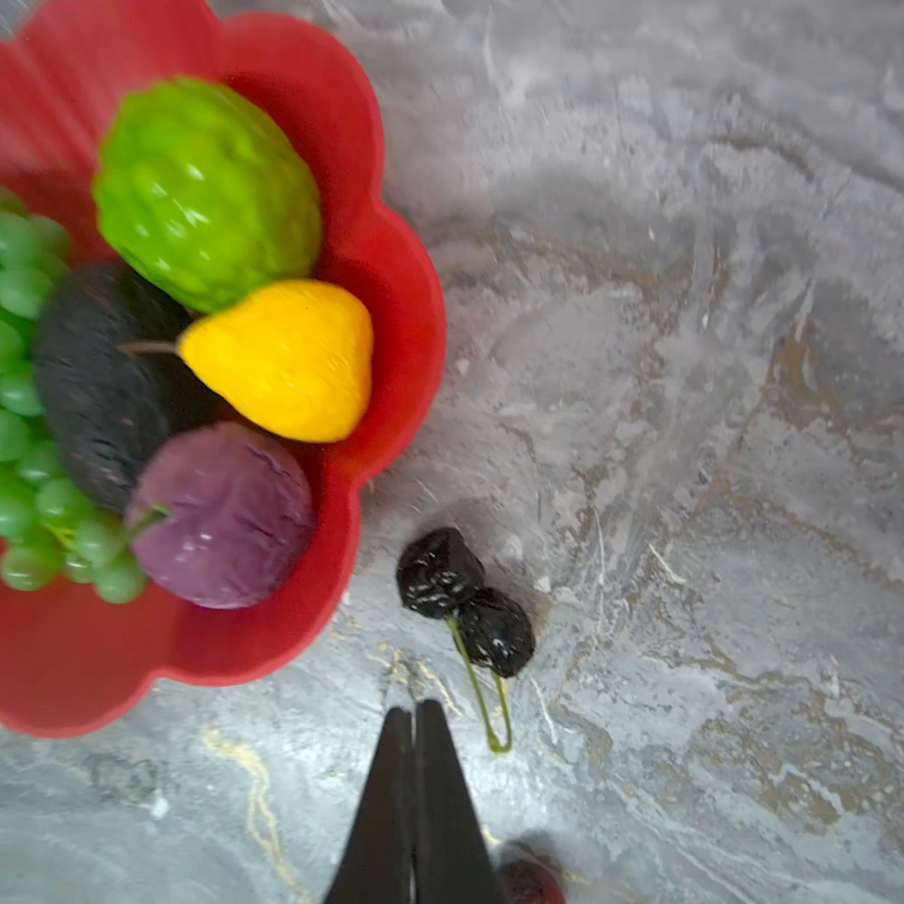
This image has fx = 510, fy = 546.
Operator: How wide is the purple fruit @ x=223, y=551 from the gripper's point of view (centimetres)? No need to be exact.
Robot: 6 centimetres
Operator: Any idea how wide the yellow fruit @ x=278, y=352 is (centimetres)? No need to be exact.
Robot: 5 centimetres
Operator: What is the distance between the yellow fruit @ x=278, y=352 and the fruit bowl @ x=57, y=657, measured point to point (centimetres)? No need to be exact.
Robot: 13 centimetres
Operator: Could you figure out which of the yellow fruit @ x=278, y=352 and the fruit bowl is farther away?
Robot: the fruit bowl
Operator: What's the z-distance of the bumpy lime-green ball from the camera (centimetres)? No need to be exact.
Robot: 15 centimetres
